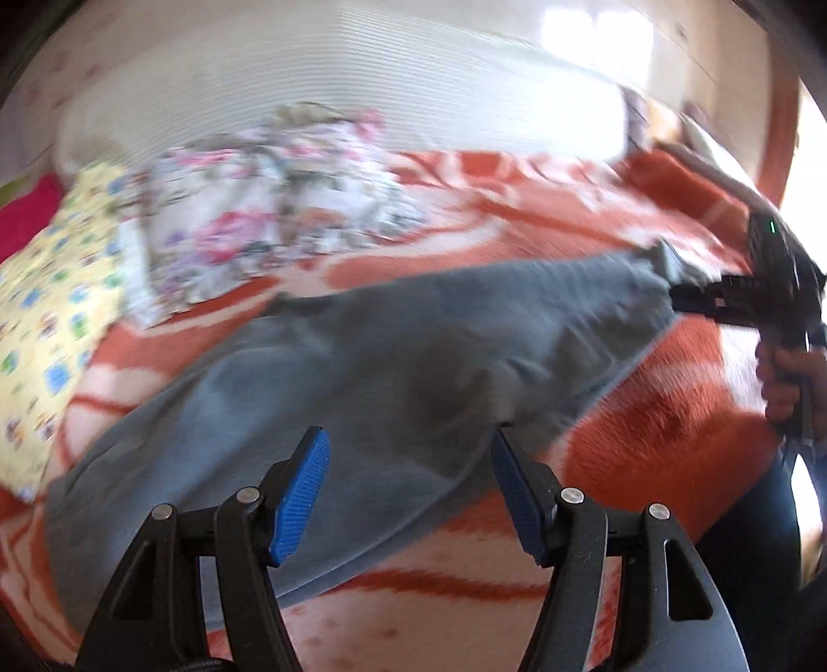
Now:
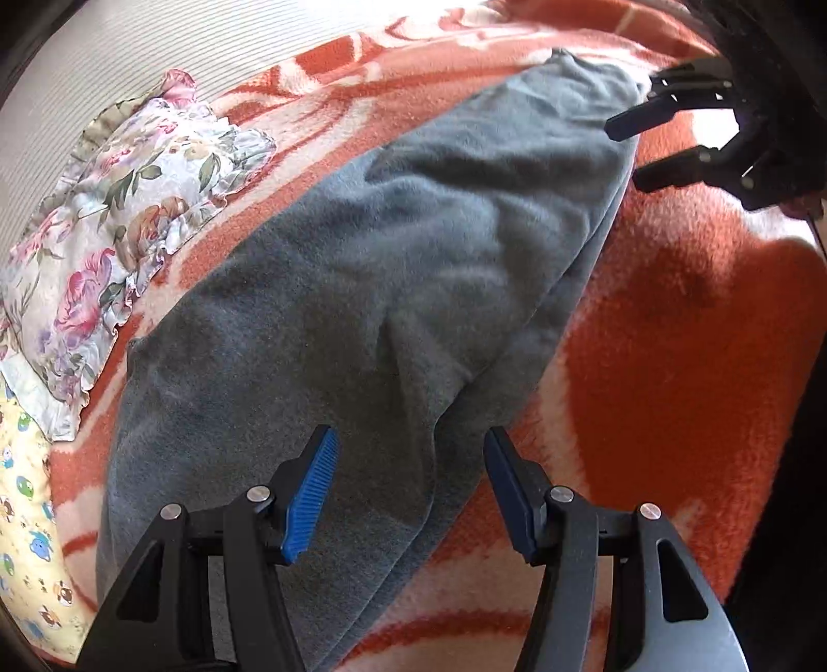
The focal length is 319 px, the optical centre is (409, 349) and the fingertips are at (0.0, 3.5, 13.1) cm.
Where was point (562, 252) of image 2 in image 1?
[591, 375]
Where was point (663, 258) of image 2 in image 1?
[655, 401]
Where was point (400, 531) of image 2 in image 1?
[422, 497]
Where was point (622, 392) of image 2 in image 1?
[601, 471]
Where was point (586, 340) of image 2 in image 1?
[588, 433]
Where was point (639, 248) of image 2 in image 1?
[641, 390]
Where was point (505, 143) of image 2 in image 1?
[585, 295]
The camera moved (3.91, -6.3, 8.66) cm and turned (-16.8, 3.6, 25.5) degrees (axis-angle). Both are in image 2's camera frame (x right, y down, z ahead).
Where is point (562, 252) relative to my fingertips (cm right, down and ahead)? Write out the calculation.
Match in image 1: (591, 375)
Lens distortion: large, but it mostly cancels out here
Without the rotation = (591, 375) rotated by (16.8, -3.6, -25.5) degrees = (548, 205)
Parallax in y = 205 − 252 = -47 px
Pixels from centre = 205 − 349 = -144 px
Depth = (focal length × move down − pixels from centre × move ahead) ÷ parallax = (319 × (-6.3) − (-144) × 8.66) ÷ (-47) = (-2009.7 − (-1247.04)) ÷ (-47) = -762.66 ÷ (-47) = 16.2 cm
Right of the camera ≈ 8.7 cm
Down from the camera ≈ -5.6 cm
From the fingertips = (right, down, depth) − fingertips = (8.7, -5.6, 16.2) − (0.0, 3.5, 13.1) = (8.7, -9.1, 3.1) cm
Would the fingertips close on that exact spot? no
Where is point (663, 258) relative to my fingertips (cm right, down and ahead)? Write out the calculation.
Match in image 1: (655, 401)
Lens distortion: too large to triangulate
Depth by eye ≈ 15.5 cm
Right of the camera ≈ 16.8 cm
Down from the camera ≈ -6.0 cm
From the fingertips = (right, down, depth) − fingertips = (16.8, -6.0, 15.5) − (0.0, 3.5, 13.1) = (16.8, -9.5, 2.4) cm
Would the fingertips close on that exact spot? no
